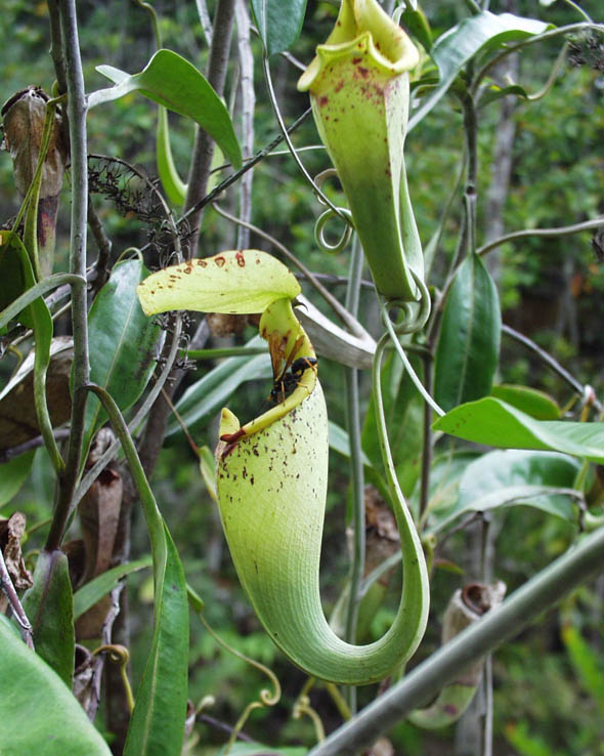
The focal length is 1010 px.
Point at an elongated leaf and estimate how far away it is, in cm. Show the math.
Pixel: (168, 626)
Edges: (103, 389), (168, 755)
Apparent span = √((168 − 103)² + (755 − 389)²) = 372 px
Physical span ≈ 12.5 cm
Depth = focal length × physical span / apparent span = 1010 × 12.5 / 372 = 33.9 cm
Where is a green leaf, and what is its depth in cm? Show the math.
Pixel: (120, 343)
Edges: (87, 446), (130, 261)
Apparent span = √((130 − 87)² + (446 − 261)²) = 190 px
Physical span ≈ 7.6 cm
Depth = focal length × physical span / apparent span = 1010 × 7.6 / 190 = 40.4 cm
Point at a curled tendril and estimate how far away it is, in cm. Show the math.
Pixel: (407, 327)
Edges: (412, 270), (437, 414)
Apparent span = √((437 − 412)² + (414 − 270)²) = 146 px
Physical span ≈ 5.3 cm
Depth = focal length × physical span / apparent span = 1010 × 5.3 / 146 = 36.7 cm
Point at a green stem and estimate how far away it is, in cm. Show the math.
Pixel: (353, 462)
Edges: (353, 708), (357, 237)
Apparent span = √((357 − 353)² + (708 − 237)²) = 471 px
Physical span ≈ 22.1 cm
Depth = focal length × physical span / apparent span = 1010 × 22.1 / 471 = 47.4 cm
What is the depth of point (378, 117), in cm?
32.1
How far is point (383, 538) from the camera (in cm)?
55.8
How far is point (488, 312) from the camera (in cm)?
50.3
